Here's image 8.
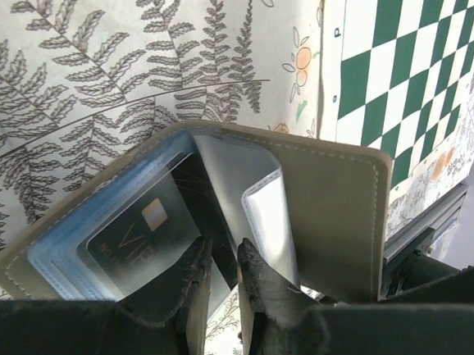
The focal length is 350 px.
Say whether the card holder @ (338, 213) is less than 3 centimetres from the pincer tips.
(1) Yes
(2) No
(2)
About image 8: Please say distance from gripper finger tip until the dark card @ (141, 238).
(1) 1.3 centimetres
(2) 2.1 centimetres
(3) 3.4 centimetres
(3)
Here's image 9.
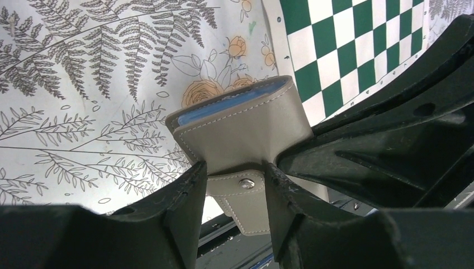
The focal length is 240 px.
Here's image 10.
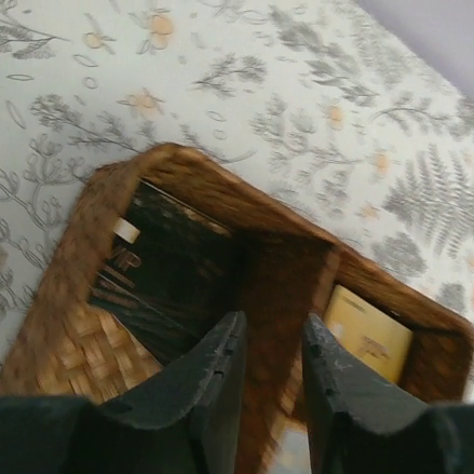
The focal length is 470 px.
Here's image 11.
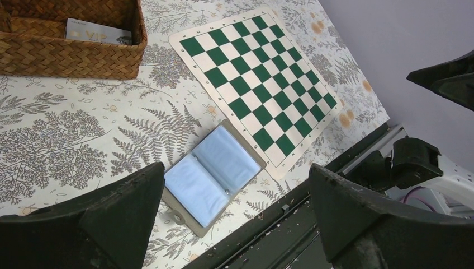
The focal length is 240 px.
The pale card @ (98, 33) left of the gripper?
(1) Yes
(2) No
(1)
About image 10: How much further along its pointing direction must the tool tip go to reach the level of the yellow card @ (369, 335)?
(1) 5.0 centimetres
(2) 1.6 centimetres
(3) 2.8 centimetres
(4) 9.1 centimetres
(4)
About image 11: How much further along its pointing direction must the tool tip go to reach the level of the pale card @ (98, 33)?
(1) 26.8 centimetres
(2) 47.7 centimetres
(1)
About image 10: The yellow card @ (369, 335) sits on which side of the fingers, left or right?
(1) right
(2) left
(1)
